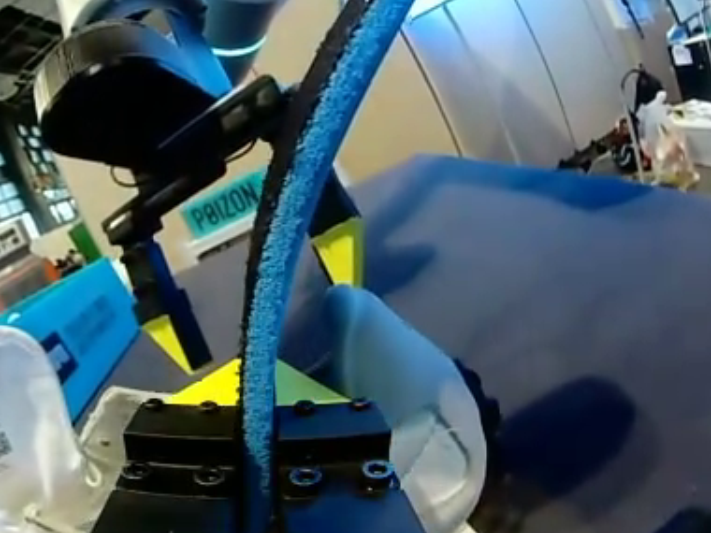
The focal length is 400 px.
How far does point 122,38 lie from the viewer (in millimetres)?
112

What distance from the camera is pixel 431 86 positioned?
196.4 centimetres

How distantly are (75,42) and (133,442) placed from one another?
14.0 cm

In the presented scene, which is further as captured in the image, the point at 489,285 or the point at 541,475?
the point at 489,285

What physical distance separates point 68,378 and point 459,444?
1.509ft

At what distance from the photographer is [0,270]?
2421mm

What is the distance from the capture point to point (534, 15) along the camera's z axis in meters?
1.856

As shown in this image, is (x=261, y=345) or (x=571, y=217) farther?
(x=571, y=217)

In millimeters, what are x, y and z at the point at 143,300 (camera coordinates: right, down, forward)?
(-109, 20, 185)

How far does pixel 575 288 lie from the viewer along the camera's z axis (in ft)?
0.822

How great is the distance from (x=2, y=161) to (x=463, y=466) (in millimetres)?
8233

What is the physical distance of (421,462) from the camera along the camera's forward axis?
0.103m

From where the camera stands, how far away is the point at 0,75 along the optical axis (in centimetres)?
427.3

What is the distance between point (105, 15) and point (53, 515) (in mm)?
258

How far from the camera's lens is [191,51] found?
0.168 m

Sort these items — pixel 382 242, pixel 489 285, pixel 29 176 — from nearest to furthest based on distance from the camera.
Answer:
pixel 489 285 → pixel 382 242 → pixel 29 176

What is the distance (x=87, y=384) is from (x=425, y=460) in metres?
0.469

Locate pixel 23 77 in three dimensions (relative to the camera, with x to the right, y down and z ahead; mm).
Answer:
(-5806, -3301, 4586)

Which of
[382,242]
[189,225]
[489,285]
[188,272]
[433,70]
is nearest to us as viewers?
[489,285]

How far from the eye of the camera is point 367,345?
0.387ft

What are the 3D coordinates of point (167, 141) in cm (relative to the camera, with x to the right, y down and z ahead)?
(-8.9, -6.0, 16.7)

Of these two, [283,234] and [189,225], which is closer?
[283,234]

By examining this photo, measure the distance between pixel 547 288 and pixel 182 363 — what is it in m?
0.245
